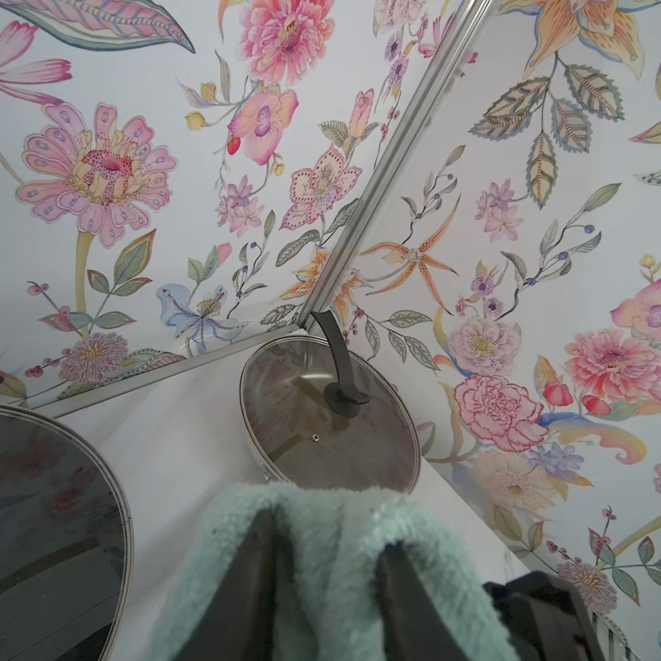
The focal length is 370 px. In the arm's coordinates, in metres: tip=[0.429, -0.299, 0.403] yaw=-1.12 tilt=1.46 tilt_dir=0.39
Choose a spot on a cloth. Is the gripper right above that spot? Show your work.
Cloth: pixel (329, 572)
Going straight down, the gripper lands at: (321, 532)
Gap right in the picture ≈ 0.001 m
Gap up in the picture ≈ -0.009 m
Picture right, in the arm's axes = (cos(yaw), sin(yaw)) = (cos(-1.12), sin(-1.12)) = (0.436, -0.900)
Picture up, in the arm's axes = (-sin(yaw), cos(yaw)) = (0.900, 0.436)
Move = gap right × picture right + gap up × picture up = 0.001 × (0.436, -0.900) + (-0.009) × (0.900, 0.436) = (-0.008, -0.005) m
Target = tip + move = (0.429, -0.299) + (-0.008, -0.005) = (0.421, -0.304) m
Length of the move = √((-0.008)² + (-0.005)²) = 0.009 m
Lined up (within 0.02 m)? 0.009 < 0.02, so yes
